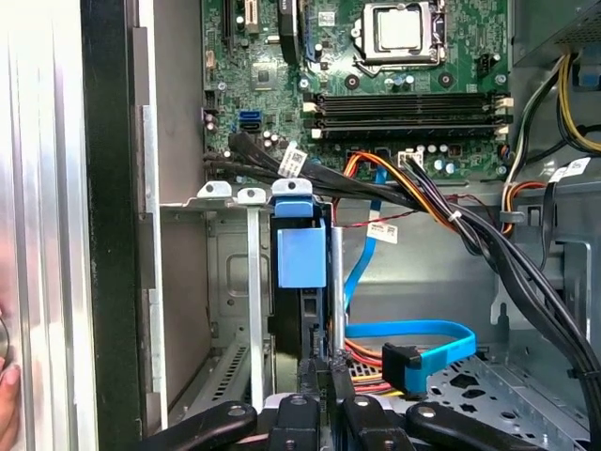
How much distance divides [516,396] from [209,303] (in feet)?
0.769

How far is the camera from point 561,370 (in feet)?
0.807

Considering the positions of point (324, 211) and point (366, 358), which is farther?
point (366, 358)

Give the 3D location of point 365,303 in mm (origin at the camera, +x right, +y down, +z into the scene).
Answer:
(57, 63, 322)

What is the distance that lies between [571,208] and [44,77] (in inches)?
16.47

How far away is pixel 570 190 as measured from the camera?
22.2cm

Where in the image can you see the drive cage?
[246, 311]

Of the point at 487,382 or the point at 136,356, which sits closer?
the point at 136,356

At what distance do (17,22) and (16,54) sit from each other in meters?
0.027

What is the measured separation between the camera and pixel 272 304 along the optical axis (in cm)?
17.0

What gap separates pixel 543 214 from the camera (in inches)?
9.31

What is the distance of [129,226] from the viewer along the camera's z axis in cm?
14.8

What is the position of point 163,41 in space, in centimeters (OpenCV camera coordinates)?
(-8.1, -11.3, 22.0)

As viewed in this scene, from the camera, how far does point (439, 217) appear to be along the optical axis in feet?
0.814

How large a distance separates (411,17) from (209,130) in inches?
7.19

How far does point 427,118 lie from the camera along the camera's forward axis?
29.0cm

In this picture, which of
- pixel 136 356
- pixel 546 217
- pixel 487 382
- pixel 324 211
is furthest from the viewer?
pixel 487 382

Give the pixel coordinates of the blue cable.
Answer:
(413, 333)

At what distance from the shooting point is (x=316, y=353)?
0.559 ft
